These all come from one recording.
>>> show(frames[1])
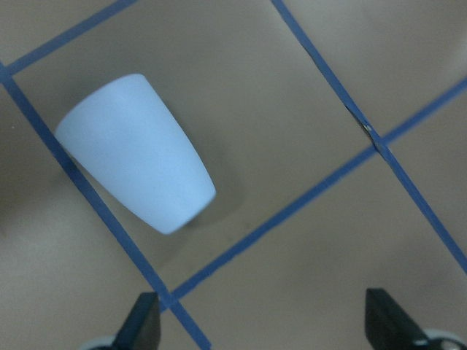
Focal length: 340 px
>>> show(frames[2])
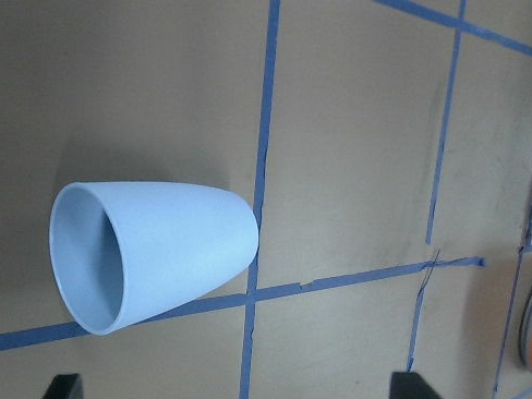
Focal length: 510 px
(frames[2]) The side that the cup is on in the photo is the left.
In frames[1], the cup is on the left.
